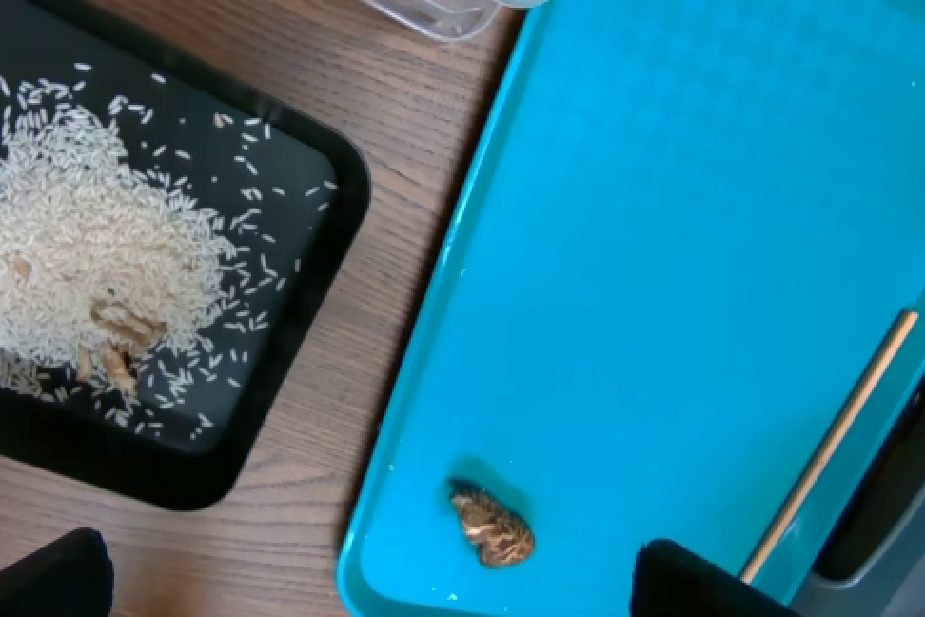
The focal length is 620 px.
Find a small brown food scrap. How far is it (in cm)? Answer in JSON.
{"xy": [497, 532], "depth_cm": 33.1}
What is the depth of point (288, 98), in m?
0.273
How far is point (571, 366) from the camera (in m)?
0.338
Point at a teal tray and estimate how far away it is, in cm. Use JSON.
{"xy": [718, 208], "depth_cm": 32.1}
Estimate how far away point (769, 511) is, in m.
0.392
